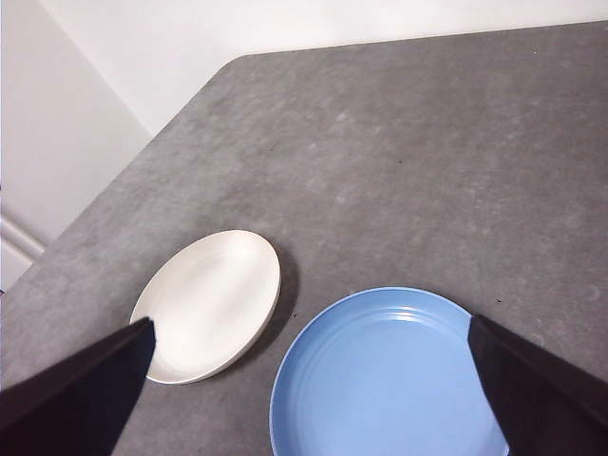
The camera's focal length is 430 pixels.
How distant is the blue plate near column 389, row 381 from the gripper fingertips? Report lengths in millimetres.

Approximately 277 millimeters.

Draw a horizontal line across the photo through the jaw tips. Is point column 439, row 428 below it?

Yes.

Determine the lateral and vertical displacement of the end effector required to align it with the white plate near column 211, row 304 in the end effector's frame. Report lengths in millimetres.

Left 120 millimeters and down 199 millimeters.

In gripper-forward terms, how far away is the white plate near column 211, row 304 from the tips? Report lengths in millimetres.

Approximately 339 millimeters.

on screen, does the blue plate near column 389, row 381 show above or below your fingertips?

Below.

